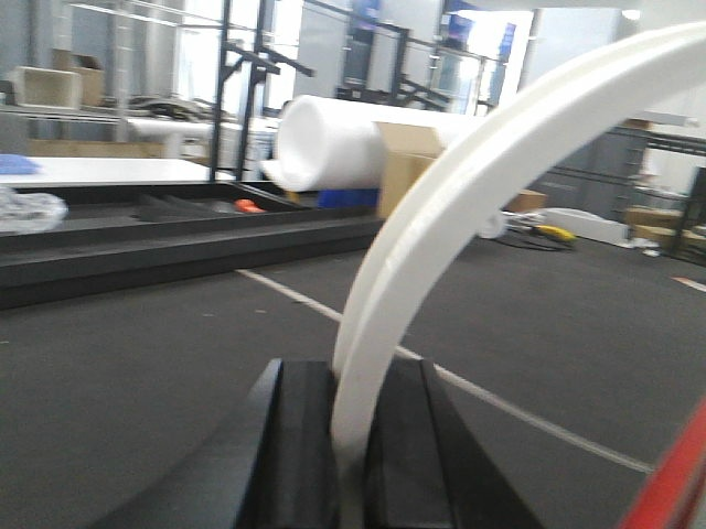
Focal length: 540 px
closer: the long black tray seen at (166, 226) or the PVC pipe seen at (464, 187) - The PVC pipe
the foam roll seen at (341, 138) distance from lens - 185.6 cm
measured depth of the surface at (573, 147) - 9.0 cm
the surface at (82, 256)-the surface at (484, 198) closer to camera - The surface at (484, 198)
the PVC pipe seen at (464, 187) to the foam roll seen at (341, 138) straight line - 179.8 cm
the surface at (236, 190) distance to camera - 204.4 cm
